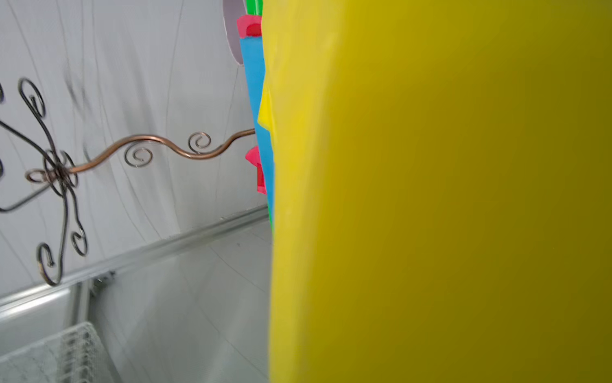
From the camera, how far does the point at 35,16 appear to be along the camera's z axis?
1.278 feet

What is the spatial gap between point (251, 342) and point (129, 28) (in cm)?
51.7

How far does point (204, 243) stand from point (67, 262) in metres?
0.232

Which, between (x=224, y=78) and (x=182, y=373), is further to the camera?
(x=224, y=78)

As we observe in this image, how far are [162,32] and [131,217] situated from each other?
0.318 m

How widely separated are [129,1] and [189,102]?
159mm

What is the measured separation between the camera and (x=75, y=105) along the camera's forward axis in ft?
1.458

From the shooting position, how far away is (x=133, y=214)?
549 mm

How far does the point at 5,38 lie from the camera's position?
0.386 meters

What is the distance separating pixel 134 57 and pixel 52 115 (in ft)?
0.466

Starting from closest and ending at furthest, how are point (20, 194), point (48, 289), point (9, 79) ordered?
point (9, 79)
point (20, 194)
point (48, 289)

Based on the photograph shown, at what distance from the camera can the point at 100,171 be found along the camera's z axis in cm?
49.3

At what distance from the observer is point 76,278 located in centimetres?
54.7

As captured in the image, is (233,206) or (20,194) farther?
(233,206)

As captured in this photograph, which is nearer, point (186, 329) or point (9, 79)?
point (9, 79)

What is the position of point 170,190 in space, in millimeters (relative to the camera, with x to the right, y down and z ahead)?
(-266, -4, 567)

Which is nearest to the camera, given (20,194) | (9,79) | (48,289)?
(9,79)

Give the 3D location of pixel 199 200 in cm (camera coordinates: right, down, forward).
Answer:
(-22.6, 1.7, 61.0)

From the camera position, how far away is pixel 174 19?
1.519 ft

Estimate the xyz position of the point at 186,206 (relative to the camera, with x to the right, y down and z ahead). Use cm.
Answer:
(-24.7, 2.8, 59.9)

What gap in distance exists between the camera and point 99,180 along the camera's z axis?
1.632 ft

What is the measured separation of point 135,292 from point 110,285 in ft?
0.191

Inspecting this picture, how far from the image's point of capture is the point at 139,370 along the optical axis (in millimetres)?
458
